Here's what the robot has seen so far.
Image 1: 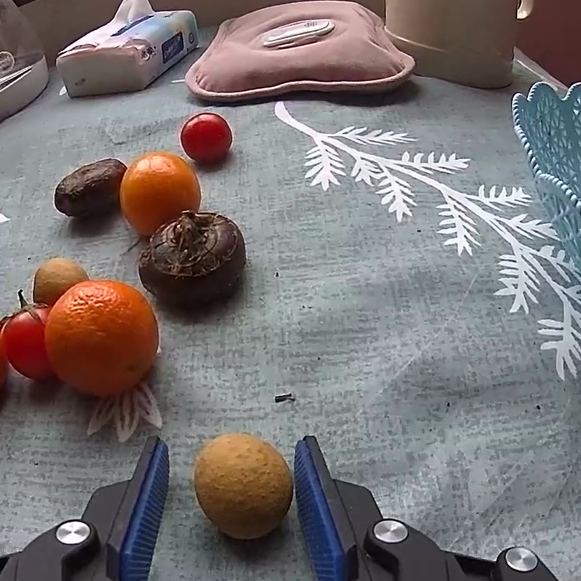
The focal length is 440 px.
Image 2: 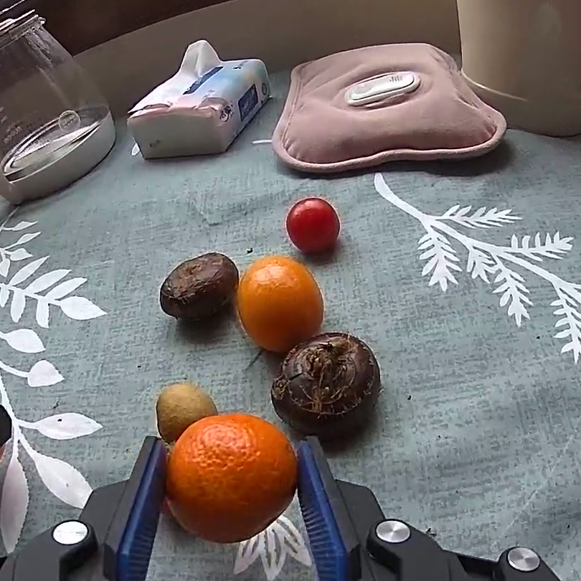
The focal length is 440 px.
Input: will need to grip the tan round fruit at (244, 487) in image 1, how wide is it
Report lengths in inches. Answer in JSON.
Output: {"estimate_in": 1.0}
